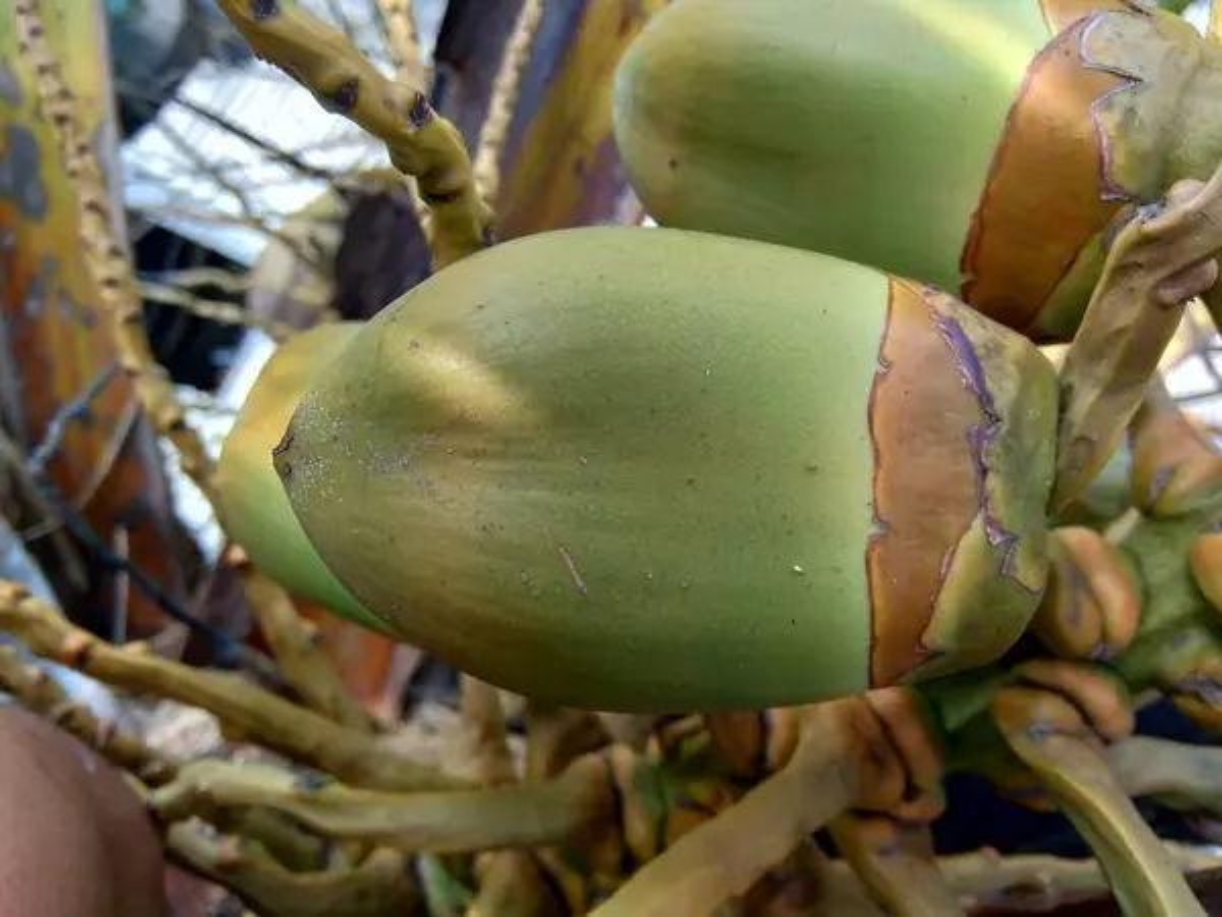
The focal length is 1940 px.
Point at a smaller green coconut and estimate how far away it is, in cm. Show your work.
Pixel: (261, 481)
Opposite edges: (278, 351), (294, 591)
Size in the image = sqrt((294 - 278)**2 + (591 - 351)**2) = 241 px
Real size ~ 7.5 cm
Depth = focal length * real size / size in the image = 1940 * 7.5 / 241 = 60.4 cm
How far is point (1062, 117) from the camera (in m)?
0.562
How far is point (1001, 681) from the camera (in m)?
0.566
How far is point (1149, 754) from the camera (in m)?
0.567
